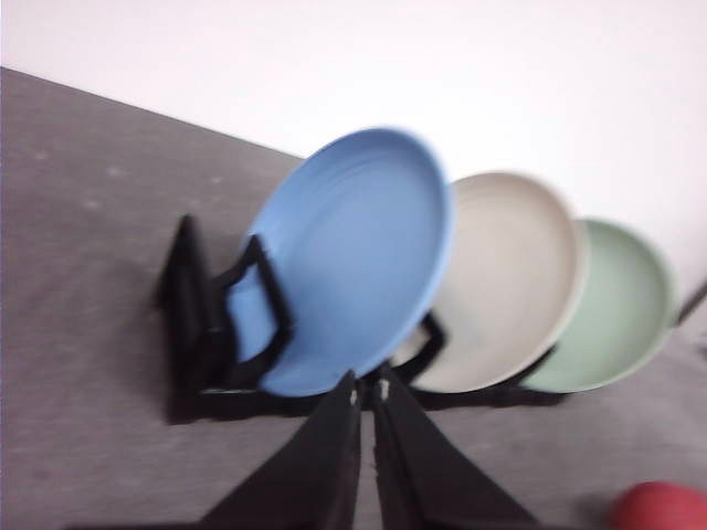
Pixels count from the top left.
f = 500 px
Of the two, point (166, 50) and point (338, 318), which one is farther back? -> point (166, 50)
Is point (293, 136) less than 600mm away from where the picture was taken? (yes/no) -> no
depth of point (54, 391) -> ~293mm
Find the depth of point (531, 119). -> ~859mm
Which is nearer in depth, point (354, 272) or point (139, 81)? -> point (354, 272)
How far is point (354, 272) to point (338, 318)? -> ~35mm
